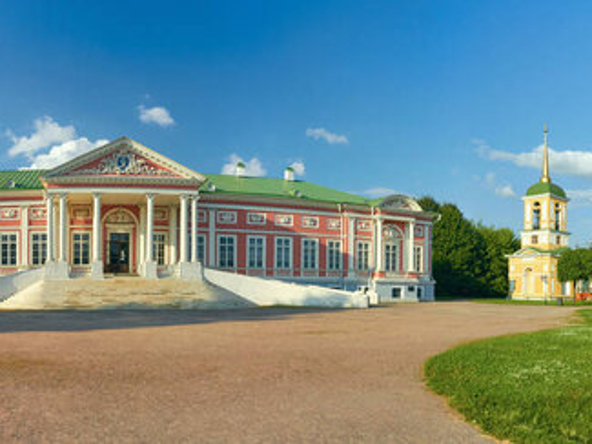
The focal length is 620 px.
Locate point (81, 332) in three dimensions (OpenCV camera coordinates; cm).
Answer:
(-650, 333, 1818)

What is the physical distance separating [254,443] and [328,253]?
37.4 metres

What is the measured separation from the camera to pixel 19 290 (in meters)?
31.9

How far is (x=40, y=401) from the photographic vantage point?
8.75 metres

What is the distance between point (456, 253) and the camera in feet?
207

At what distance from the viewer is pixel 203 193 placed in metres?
40.4

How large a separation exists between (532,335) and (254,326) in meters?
8.72

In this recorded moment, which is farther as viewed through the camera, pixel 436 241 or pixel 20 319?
pixel 436 241

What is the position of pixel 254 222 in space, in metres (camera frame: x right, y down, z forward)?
(-2.93, 0.07, 42.31)

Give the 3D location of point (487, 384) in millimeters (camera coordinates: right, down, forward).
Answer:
(3079, 2641, 10192)

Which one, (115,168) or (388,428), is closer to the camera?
(388,428)

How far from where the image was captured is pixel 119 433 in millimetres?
7321

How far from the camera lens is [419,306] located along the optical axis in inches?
1501

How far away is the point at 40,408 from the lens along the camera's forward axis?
8341mm

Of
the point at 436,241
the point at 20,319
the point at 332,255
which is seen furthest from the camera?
the point at 436,241

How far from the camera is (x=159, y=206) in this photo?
39.7 meters

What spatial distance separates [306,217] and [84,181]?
16.0 m

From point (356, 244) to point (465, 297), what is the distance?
22.7 meters

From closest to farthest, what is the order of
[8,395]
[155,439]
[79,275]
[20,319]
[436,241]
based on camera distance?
[155,439], [8,395], [20,319], [79,275], [436,241]

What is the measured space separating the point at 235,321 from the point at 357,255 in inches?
914

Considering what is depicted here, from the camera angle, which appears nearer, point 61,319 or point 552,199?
point 61,319

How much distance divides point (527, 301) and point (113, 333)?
46.7 meters

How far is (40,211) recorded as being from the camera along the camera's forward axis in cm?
3854
